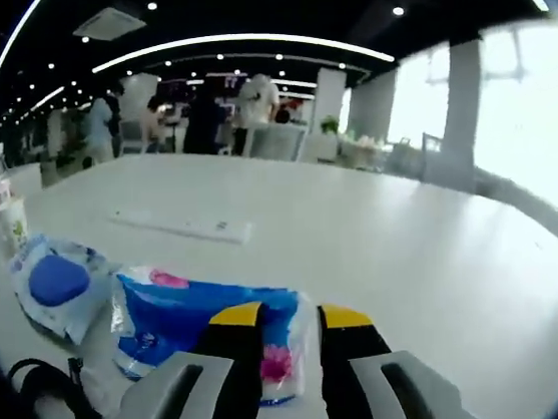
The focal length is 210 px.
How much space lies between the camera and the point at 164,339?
0.375ft

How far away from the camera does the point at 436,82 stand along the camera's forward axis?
203.7 centimetres

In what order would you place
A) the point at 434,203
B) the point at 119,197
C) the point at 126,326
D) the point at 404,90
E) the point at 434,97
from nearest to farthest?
the point at 126,326 → the point at 119,197 → the point at 434,203 → the point at 434,97 → the point at 404,90

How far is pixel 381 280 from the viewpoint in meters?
0.21

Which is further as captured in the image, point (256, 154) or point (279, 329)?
point (256, 154)

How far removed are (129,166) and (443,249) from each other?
0.90 metres

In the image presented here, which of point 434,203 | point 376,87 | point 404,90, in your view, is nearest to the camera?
point 434,203

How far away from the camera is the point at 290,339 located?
135mm

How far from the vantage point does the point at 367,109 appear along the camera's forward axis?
179.50 inches

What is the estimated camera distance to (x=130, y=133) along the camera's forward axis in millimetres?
2178

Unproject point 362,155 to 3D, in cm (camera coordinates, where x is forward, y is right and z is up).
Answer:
(287.1, 120.4, 78.8)

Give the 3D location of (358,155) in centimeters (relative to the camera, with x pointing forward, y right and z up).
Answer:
(295.4, 117.3, 80.6)

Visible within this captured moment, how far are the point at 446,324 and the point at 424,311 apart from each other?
0.098ft

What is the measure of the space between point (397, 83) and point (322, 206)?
14.047 feet

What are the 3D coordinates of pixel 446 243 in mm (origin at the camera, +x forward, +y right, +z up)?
(289, 296, -59)

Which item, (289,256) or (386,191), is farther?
(386,191)

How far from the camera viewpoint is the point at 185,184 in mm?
457

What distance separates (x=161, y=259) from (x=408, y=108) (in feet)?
13.11

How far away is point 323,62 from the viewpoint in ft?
13.23

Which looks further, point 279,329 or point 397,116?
point 397,116

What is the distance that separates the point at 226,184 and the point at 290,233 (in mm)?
243

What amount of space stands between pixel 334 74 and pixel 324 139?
277.6cm

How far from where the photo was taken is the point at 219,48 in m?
3.64
